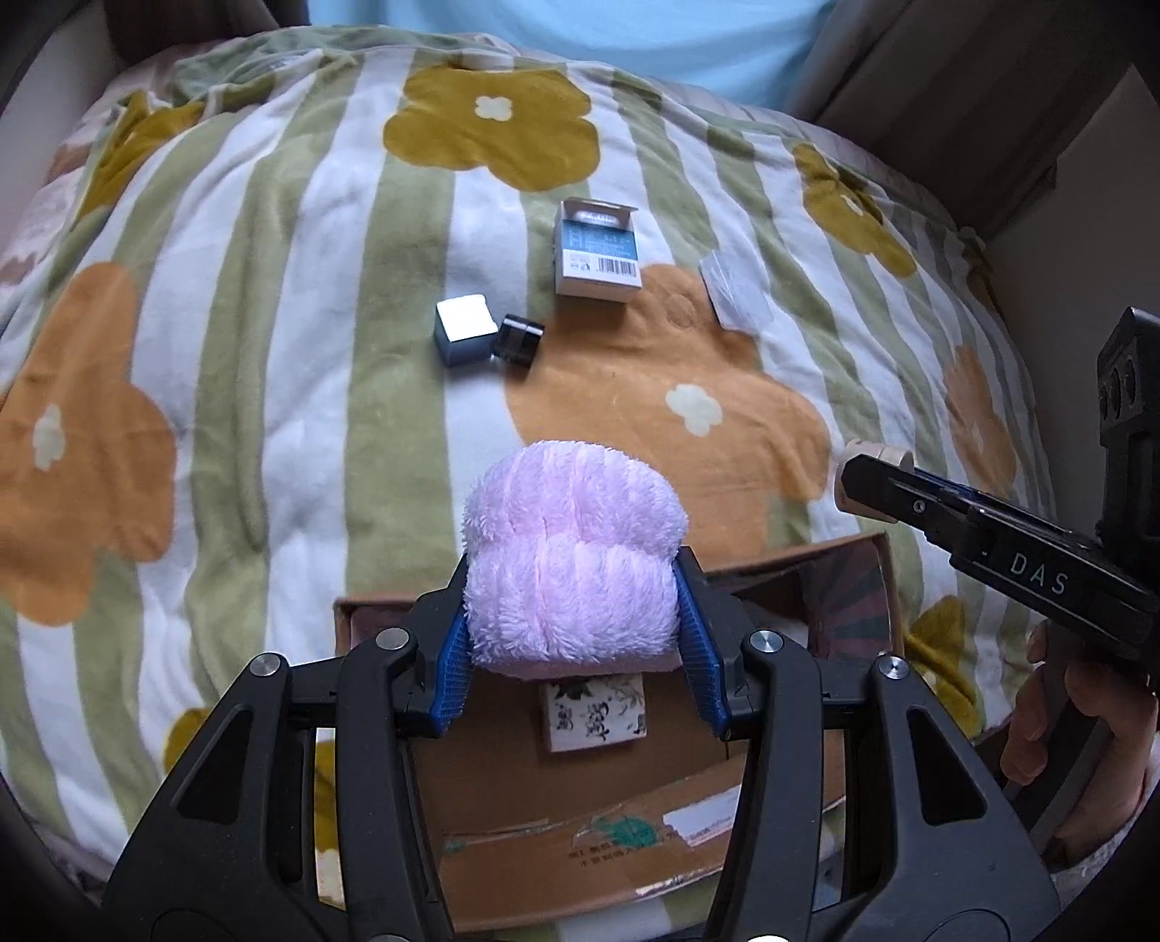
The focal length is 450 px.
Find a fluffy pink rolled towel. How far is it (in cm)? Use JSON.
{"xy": [572, 558], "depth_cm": 9.5}
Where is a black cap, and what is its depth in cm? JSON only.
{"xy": [519, 344], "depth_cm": 31.9}
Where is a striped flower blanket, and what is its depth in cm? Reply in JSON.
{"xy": [289, 289], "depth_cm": 27.8}
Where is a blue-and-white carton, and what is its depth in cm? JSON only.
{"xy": [597, 250], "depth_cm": 33.7}
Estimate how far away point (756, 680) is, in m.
0.068
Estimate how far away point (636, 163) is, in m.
0.432
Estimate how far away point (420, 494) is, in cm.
27.2
